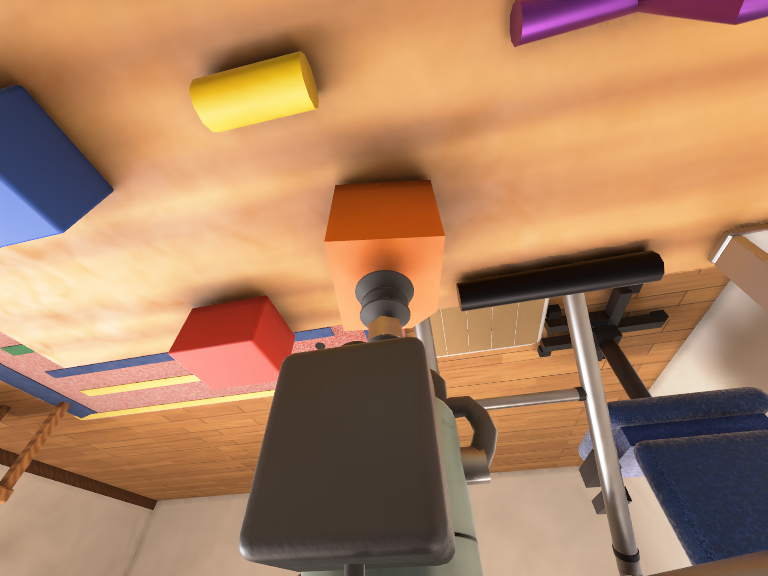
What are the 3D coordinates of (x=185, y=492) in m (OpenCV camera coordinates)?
(-2.144, 2.209, 3.457)

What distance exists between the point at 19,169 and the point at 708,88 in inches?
11.43

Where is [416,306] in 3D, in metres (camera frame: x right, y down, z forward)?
(0.016, 0.009, 0.162)

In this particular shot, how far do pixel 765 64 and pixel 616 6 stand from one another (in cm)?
8.1

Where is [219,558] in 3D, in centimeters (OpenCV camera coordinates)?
(-161.8, 266.1, 314.9)

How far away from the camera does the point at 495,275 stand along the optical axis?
216 mm

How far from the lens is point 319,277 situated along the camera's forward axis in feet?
0.70

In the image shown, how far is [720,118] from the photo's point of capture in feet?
0.49

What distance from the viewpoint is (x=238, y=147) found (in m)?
0.15

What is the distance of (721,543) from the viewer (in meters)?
0.74

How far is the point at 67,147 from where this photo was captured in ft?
0.48

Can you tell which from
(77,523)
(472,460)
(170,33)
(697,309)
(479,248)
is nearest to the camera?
(472,460)

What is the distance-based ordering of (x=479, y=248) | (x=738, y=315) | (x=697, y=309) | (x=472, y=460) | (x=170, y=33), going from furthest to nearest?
(x=697, y=309)
(x=738, y=315)
(x=479, y=248)
(x=170, y=33)
(x=472, y=460)

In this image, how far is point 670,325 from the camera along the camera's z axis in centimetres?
153.5

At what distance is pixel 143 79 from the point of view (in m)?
0.13

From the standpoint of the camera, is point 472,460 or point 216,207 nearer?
point 472,460

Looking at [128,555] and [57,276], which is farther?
[128,555]

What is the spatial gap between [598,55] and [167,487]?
4496 mm

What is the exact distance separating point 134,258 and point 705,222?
13.66 inches

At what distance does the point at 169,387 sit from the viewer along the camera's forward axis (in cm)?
181.2

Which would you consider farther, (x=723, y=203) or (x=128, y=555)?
(x=128, y=555)

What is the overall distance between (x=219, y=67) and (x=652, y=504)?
124.85 inches

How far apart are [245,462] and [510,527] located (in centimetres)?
240.6
